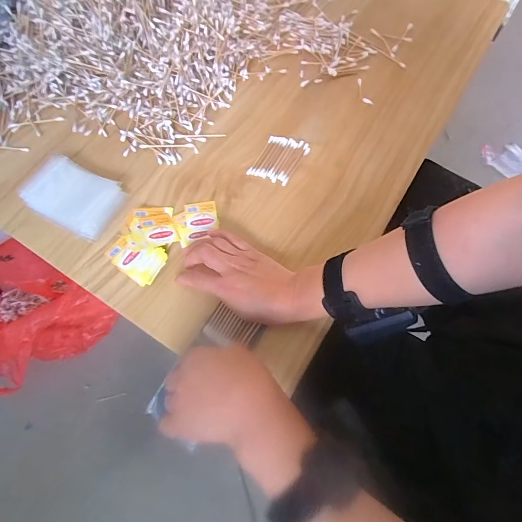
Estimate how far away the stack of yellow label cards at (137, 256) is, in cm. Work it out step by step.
Endpoints: (116, 241), (160, 271)
Physical size ≈ 6.3 cm
Size in pixels = √((160 - 116)² + (271 - 241)²) = 53 px
Focal length ≈ 330 px
Depth = focal length × physical size / size in pixels = 330 × 6.3 / 53 = 39.2 cm
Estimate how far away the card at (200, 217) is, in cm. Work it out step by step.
Endpoints: (185, 215), (217, 215)
Physical size ≈ 4.1 cm
Size in pixels = 217 - 185 = 32 px
Depth = focal length × physical size / size in pixels = 330 × 4.1 / 32 = 42.3 cm
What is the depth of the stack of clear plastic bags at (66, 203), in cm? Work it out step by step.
Endpoints: (33, 174), (113, 217)
Physical size ≈ 11.4 cm
Size in pixels = √((113 - 33)² + (217 - 174)²) = 91 px
Depth = focal length × physical size / size in pixels = 330 × 11.4 / 91 = 41.3 cm
